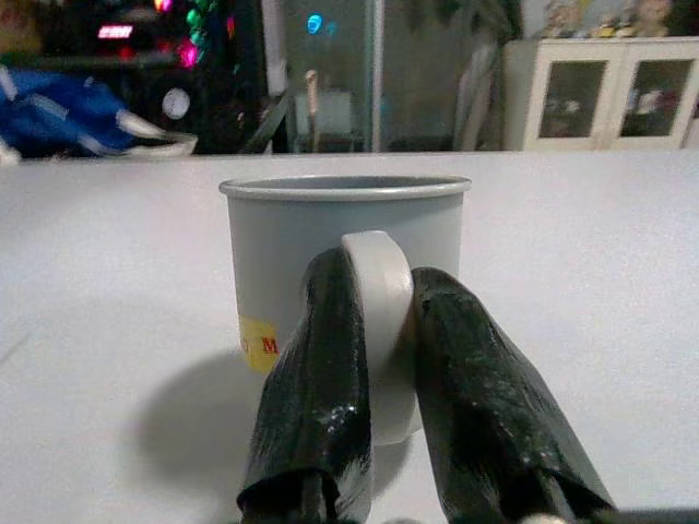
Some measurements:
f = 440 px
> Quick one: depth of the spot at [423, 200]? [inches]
4.7 inches
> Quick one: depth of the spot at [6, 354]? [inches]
8.9 inches
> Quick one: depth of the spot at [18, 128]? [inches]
27.9 inches
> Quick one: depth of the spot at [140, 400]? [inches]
7.7 inches
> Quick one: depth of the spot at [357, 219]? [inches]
4.3 inches
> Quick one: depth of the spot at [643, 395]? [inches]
7.7 inches
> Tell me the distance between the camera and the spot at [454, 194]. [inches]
5.2 inches
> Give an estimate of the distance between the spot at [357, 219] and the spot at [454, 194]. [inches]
1.5 inches
